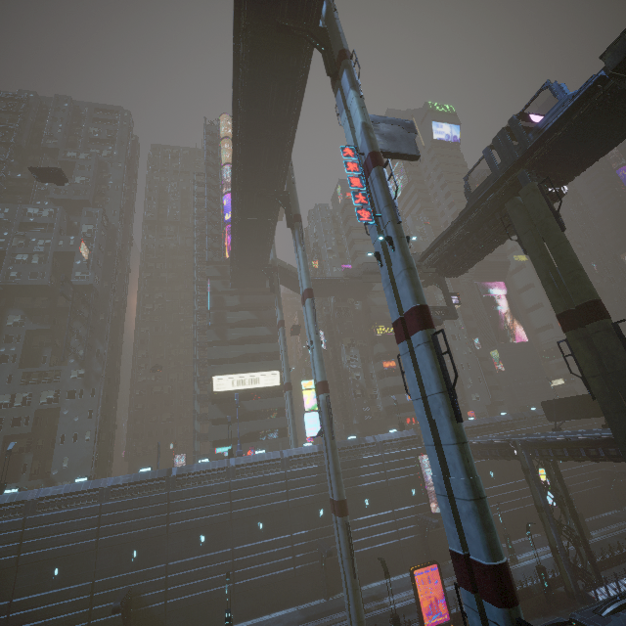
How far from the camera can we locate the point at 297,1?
20.6 metres

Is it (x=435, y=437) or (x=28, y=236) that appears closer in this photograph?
(x=435, y=437)

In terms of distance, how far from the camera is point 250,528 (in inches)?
1272

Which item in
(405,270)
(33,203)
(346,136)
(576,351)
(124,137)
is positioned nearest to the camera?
(405,270)

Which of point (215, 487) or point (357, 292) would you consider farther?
point (357, 292)

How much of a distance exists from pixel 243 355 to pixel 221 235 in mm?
21976

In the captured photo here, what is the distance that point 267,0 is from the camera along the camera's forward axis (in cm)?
2030

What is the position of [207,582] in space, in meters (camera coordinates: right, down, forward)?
(-9.96, 25.52, 29.64)

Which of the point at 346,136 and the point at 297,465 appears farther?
the point at 297,465

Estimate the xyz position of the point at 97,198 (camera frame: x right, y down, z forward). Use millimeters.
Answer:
(-40461, -21561, 58719)

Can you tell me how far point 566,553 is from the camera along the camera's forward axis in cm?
2538

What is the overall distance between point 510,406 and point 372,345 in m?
30.3

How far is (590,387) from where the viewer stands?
16625mm

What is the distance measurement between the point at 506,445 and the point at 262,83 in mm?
38689

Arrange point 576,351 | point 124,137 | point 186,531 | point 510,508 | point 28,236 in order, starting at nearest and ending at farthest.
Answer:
point 576,351, point 186,531, point 510,508, point 28,236, point 124,137

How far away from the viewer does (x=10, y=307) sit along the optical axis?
47.8m

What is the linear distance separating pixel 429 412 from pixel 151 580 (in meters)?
32.6

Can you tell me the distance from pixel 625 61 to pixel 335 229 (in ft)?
173

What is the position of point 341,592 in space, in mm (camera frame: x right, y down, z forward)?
(2950, 28550, 32000)

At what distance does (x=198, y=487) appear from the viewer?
3244cm

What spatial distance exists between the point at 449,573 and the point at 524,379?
42767mm

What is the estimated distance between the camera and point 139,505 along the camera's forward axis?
3072cm

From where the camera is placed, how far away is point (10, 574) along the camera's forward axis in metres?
26.9
